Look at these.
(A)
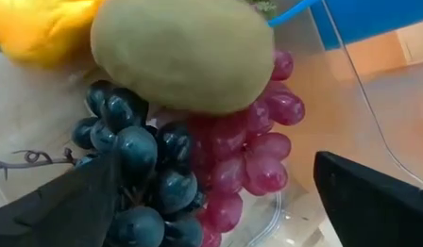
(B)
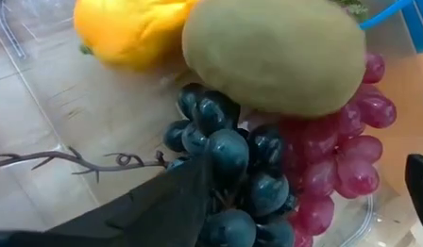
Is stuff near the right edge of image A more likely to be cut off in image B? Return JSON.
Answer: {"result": "yes"}
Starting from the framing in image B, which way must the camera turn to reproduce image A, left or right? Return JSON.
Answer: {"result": "right"}
